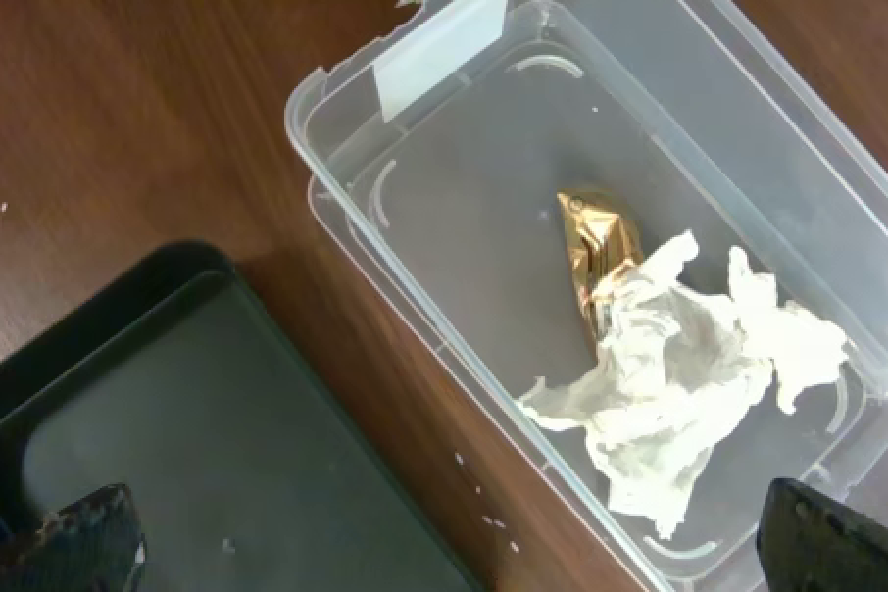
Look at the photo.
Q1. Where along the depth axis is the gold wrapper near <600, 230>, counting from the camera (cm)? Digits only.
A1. 33.1

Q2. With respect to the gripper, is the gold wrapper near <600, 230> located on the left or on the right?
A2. right

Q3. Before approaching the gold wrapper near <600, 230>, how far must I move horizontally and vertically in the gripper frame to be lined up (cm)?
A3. 7.5 to the right and 4.5 down

